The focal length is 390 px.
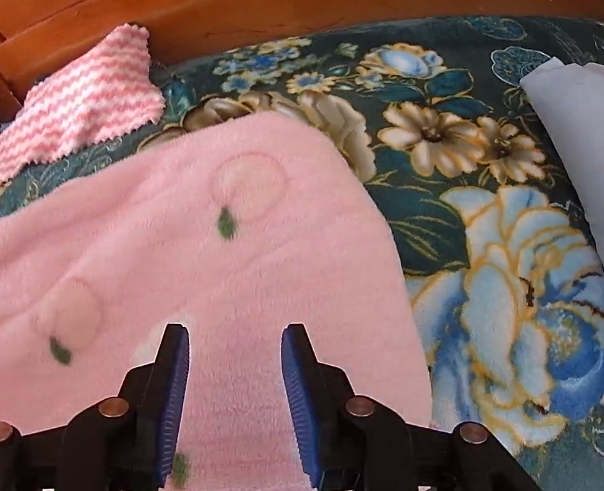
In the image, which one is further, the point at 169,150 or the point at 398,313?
the point at 169,150

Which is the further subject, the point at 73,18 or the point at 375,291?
the point at 73,18

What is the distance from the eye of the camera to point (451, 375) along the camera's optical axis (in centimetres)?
22.4

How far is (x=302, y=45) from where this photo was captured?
0.390m

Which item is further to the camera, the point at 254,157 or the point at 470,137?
the point at 470,137

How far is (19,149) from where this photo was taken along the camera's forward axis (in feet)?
1.088

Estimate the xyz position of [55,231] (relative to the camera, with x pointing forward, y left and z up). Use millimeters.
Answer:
(182, 136, 7)

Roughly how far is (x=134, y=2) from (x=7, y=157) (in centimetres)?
22.8

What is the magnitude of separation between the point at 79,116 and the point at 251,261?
279 millimetres

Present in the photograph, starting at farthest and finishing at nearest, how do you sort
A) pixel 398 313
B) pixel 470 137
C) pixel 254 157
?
1. pixel 470 137
2. pixel 254 157
3. pixel 398 313

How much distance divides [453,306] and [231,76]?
1.015 ft

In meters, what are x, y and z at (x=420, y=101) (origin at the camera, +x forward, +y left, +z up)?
(0.332, -0.116, 0.132)

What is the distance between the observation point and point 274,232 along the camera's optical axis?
0.611 ft

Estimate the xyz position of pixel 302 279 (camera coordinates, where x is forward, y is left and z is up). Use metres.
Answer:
(0.177, -0.001, -0.015)

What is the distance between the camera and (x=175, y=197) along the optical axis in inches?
7.75

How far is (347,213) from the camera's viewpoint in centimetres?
19.0

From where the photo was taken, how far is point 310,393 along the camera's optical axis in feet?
0.285

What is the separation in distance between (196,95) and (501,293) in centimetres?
33.5

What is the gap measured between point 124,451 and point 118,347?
12.6 cm

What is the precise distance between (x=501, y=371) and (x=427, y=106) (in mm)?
233

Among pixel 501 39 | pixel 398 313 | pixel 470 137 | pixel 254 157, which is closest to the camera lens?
pixel 398 313

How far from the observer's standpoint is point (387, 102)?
13.16 inches

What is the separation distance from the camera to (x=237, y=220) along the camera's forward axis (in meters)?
0.192
